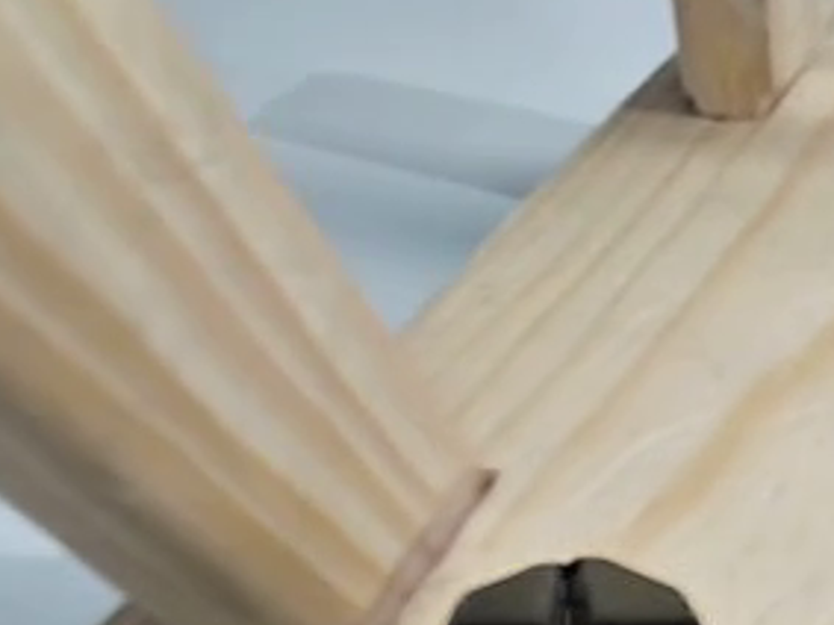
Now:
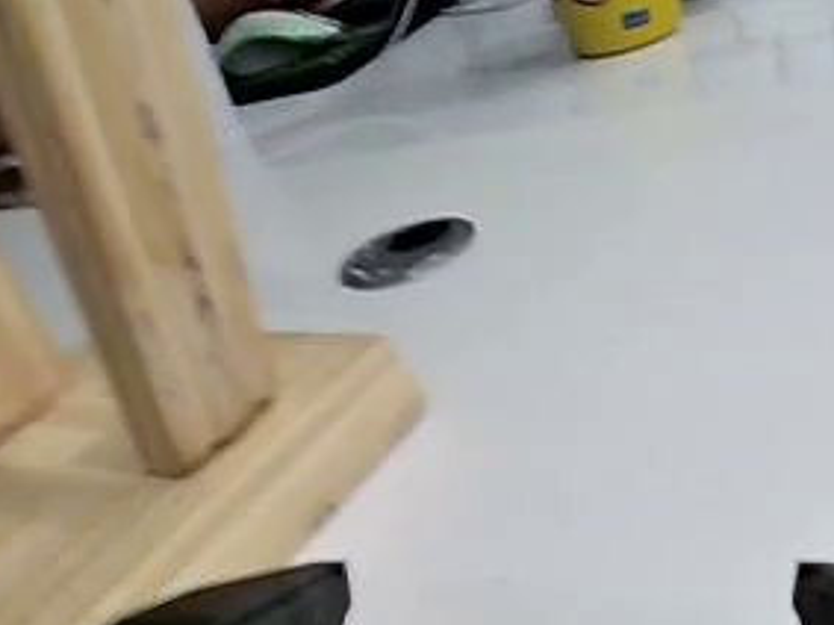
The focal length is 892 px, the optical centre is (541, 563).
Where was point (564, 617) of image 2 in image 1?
out of view
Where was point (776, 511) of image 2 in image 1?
out of view
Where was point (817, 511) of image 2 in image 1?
out of view
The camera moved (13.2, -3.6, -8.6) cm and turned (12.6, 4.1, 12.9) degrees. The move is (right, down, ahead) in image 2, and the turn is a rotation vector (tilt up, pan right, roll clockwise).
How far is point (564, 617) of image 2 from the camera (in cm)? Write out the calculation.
Same point in image 1: out of view, so can't triangulate
Depth by eye ≈ 18.4 cm
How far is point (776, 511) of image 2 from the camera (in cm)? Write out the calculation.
Same point in image 1: out of view, so can't triangulate
Depth by eye ≈ 19.2 cm
